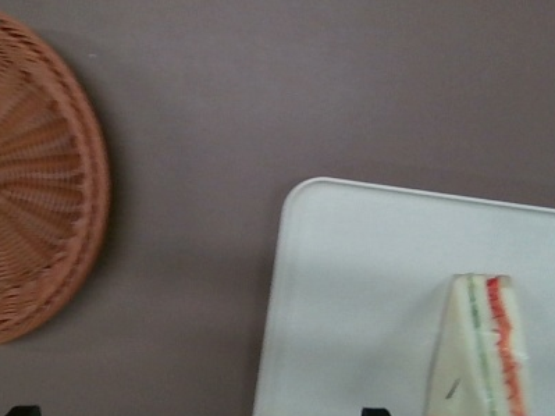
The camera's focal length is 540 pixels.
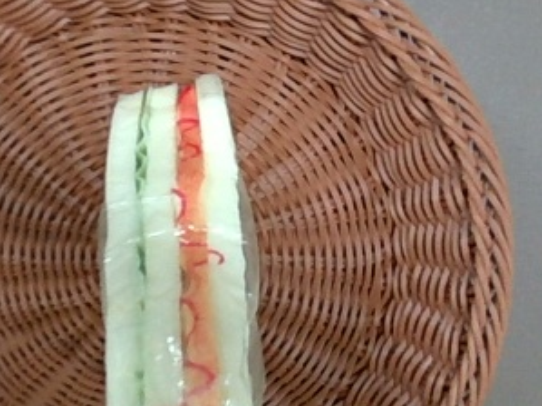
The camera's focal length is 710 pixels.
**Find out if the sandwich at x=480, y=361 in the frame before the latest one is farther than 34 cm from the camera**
yes

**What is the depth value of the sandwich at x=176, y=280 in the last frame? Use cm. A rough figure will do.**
23 cm

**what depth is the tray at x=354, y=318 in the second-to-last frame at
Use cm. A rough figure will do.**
49 cm

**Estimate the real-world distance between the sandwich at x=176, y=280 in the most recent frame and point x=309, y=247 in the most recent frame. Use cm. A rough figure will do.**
11 cm

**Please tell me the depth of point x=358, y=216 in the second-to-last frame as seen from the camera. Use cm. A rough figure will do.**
48 cm

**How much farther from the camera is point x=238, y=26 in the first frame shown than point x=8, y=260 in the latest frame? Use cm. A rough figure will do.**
15 cm

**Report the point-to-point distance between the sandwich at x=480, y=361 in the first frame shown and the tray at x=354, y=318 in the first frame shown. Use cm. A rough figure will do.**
11 cm

